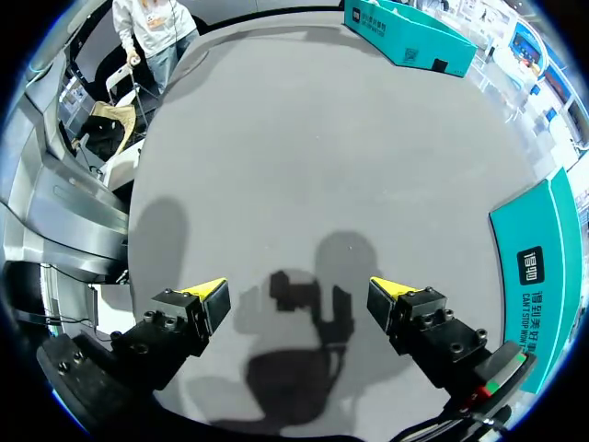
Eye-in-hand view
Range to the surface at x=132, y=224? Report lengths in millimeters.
251 millimeters
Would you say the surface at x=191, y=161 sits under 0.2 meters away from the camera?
no
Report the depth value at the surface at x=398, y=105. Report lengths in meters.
0.290 meters
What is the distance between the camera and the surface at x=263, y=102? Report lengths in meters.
0.308 meters
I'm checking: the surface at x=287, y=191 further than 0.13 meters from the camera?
yes
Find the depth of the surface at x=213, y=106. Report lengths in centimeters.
31.9 centimeters
